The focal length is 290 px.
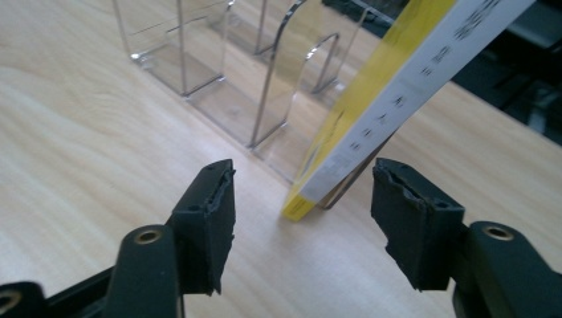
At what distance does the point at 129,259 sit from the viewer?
58 mm

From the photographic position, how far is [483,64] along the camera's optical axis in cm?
153.4

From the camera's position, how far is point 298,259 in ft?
0.67

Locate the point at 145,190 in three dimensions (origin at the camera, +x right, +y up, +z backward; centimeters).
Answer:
(-9.8, -2.2, -20.8)

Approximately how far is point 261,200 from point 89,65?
205 millimetres

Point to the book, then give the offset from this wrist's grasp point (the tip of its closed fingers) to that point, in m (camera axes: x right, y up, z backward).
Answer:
(399, 86), offset (0.038, 0.037, 0.000)

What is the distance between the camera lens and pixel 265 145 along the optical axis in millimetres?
252

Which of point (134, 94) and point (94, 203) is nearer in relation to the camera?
point (94, 203)

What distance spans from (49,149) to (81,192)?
0.153 ft

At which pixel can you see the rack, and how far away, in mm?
(219,80), 277 mm

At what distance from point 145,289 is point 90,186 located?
188 mm

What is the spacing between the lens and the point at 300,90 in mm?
299

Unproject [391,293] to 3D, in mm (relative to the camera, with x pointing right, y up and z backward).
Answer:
(79, -94, -202)

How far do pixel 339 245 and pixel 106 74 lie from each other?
25.2cm

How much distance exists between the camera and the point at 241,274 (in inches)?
7.45

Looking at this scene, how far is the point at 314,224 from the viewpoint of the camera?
0.22 metres

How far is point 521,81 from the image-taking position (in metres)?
1.50

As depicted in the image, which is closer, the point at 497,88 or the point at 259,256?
the point at 259,256

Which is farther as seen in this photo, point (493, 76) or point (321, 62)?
point (493, 76)
